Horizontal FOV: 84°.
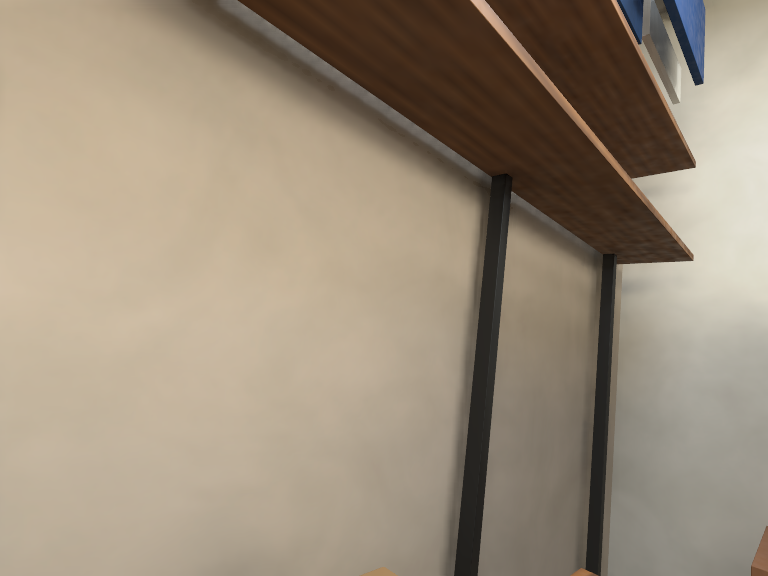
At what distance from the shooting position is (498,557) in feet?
4.539

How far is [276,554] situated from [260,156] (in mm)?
761

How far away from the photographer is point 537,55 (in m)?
1.400

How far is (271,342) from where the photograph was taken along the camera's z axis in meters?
0.811

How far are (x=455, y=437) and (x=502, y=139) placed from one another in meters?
0.830

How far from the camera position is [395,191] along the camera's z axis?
1.057 metres

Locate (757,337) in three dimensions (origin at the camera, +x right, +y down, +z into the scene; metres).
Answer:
(1.721, 0.228, 1.952)

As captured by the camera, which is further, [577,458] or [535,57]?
[577,458]

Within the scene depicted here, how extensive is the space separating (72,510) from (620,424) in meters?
2.433

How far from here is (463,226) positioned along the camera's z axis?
1.262 m

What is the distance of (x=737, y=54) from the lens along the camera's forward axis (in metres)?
2.213

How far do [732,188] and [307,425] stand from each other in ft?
7.902

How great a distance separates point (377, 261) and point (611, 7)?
3.231 ft

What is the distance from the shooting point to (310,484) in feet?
2.857

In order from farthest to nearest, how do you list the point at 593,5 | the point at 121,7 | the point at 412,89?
the point at 593,5 → the point at 412,89 → the point at 121,7

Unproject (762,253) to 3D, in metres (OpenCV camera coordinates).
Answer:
(1.782, -0.162, 1.995)

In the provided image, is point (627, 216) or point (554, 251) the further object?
point (554, 251)

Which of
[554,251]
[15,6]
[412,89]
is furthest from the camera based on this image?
[554,251]

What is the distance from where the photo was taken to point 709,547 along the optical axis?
6.345ft

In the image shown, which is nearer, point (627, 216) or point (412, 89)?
point (412, 89)

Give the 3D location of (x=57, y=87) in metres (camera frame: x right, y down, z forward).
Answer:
(-0.450, -0.277, 0.584)

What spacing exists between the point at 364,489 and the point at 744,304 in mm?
2069

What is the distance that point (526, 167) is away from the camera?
1.222 metres
